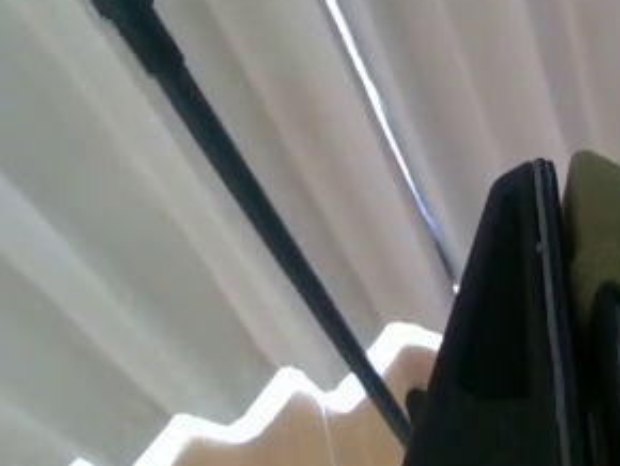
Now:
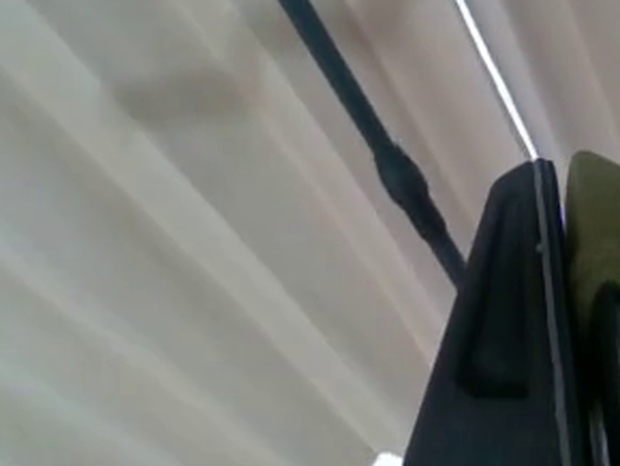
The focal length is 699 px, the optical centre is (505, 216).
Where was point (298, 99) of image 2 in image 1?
out of view
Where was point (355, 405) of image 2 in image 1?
[133, 349]
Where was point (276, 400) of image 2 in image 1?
[23, 343]
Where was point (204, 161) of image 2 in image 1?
out of view
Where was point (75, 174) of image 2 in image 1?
out of view
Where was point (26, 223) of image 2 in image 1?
out of view
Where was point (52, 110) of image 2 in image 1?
out of view
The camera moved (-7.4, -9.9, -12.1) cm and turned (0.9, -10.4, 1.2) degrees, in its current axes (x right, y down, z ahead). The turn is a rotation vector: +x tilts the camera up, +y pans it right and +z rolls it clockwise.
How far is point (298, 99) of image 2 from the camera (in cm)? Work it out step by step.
Same point in image 1: out of view, so can't triangulate
Depth by eye ≈ 75.5 cm
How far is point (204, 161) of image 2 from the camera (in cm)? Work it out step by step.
Same point in image 1: out of view, so can't triangulate
Depth by eye ≈ 77.6 cm
